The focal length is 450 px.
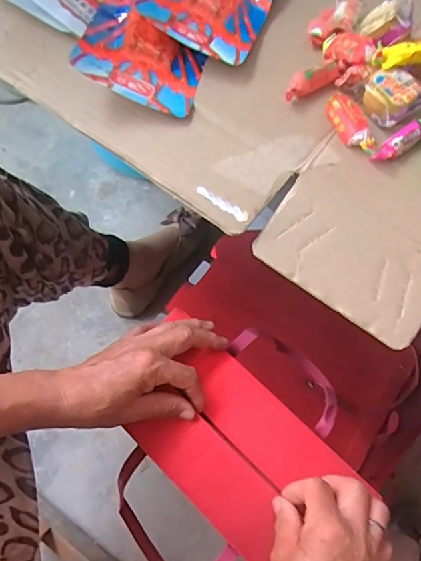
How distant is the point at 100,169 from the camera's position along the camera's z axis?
88.7 cm

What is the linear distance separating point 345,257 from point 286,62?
190 millimetres

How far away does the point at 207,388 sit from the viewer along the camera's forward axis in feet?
1.44

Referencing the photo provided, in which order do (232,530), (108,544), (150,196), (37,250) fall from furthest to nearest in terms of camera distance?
(150,196), (108,544), (37,250), (232,530)

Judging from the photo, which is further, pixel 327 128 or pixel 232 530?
pixel 232 530

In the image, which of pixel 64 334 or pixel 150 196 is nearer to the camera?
pixel 64 334

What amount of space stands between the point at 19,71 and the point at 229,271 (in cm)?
40.1

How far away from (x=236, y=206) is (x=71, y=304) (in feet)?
1.69

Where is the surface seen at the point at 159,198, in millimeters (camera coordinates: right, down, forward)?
(-106, -169, 935)

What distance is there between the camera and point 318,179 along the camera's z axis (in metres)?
0.35

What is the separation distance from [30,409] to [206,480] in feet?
0.56

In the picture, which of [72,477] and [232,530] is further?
[72,477]

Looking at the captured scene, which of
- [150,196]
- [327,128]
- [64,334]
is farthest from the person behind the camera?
[150,196]

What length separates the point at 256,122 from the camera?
1.209 feet

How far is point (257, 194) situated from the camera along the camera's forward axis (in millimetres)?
348

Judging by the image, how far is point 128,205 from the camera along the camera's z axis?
92.3 centimetres

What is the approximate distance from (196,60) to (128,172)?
0.51 m

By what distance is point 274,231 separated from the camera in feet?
1.15

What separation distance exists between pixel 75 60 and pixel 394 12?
263mm

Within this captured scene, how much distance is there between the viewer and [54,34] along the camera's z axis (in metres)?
0.40

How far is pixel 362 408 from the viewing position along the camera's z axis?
62.2 centimetres

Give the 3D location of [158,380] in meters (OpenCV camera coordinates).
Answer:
(-0.044, 0.086, 0.386)

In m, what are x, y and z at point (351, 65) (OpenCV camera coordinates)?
(0.117, -0.179, 0.375)
